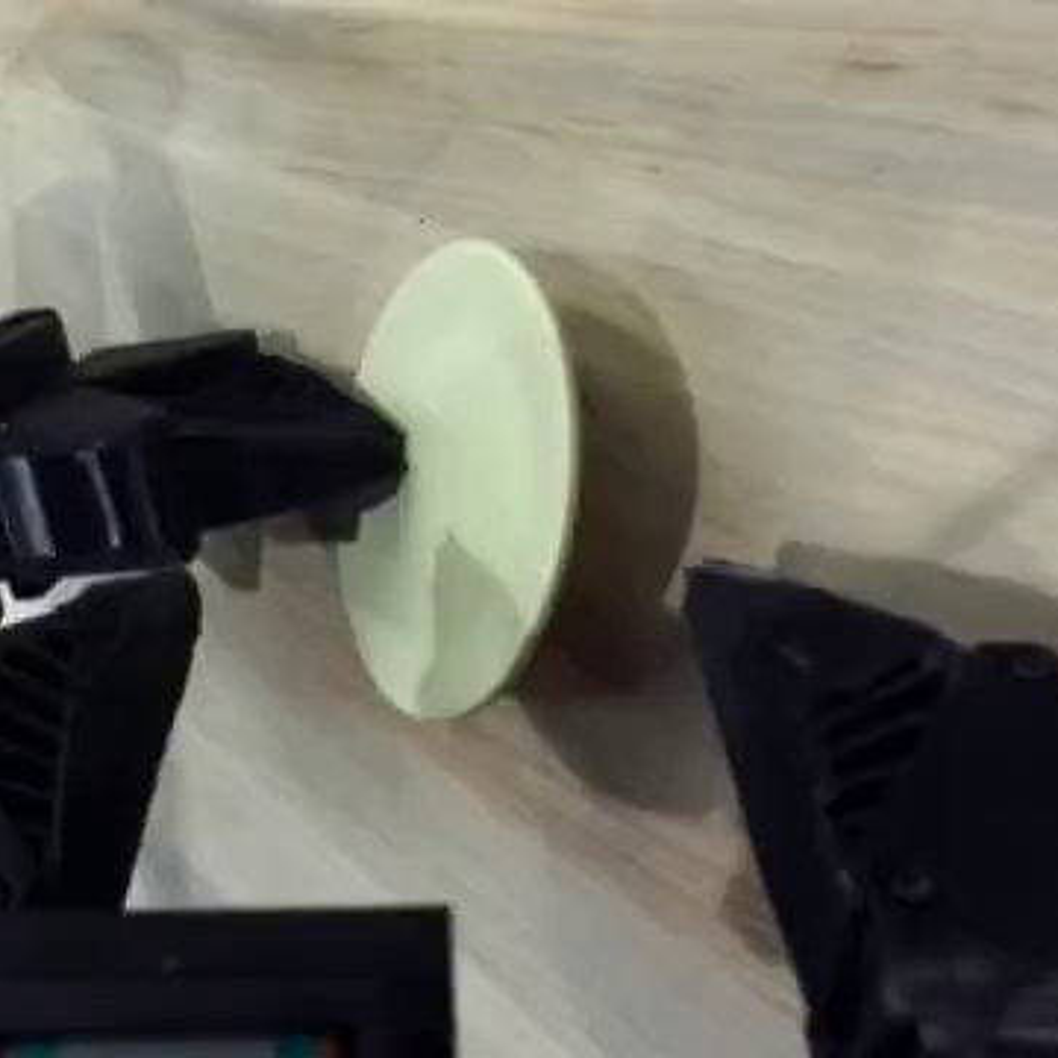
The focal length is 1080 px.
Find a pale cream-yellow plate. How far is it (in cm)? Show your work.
Position in the image: (456, 556)
Opposite edges: (436, 714), (489, 244)
Apparent span = sqrt((489 - 436)^2 + (714 - 244)^2) = 473 px
Physical span ≈ 11.0 cm
Depth = focal length * physical span / apparent span = 1080 * 11.0 / 473 = 25.1 cm
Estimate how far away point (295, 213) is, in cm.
32.7
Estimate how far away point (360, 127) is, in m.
0.309
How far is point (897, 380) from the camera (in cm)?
21.5
